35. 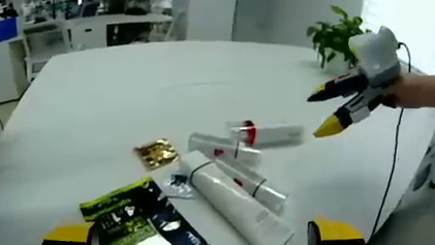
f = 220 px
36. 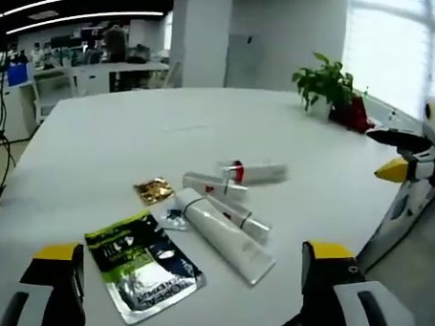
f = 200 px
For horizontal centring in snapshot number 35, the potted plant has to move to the left.
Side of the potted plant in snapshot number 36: right.
